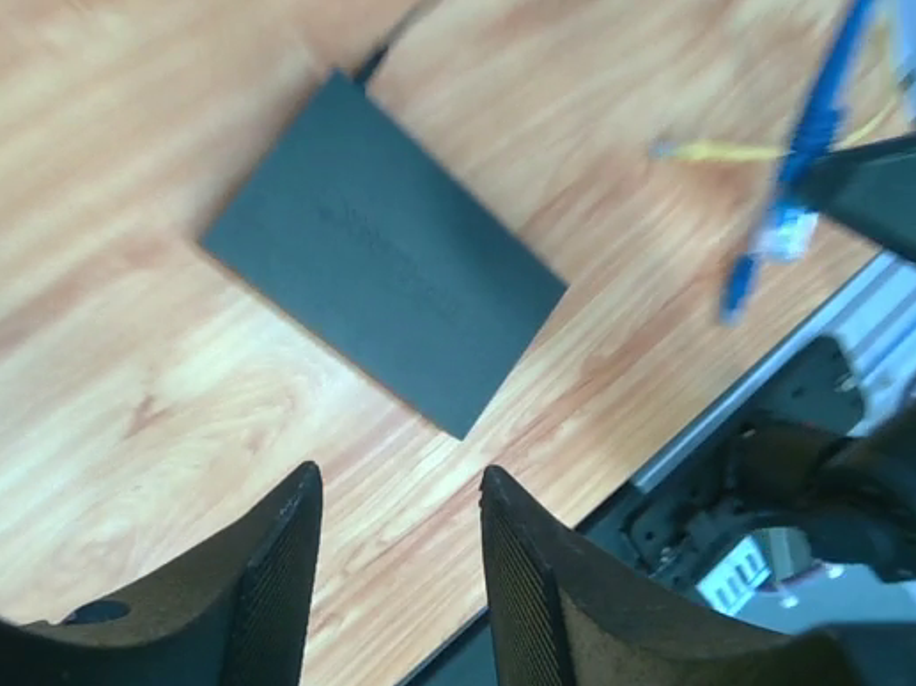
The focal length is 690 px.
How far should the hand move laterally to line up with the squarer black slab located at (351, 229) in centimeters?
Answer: 2.4 to the left
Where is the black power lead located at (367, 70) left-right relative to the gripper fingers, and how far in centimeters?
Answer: 1.8 to the left
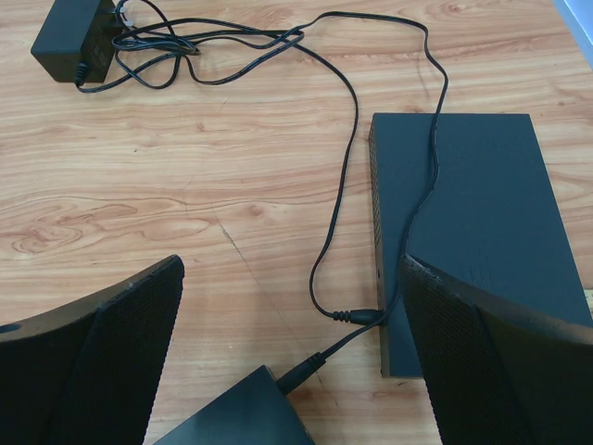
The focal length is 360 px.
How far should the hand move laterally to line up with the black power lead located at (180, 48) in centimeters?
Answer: 9.0 to the left
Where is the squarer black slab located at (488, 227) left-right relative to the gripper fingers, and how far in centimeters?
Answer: 10.8 to the right
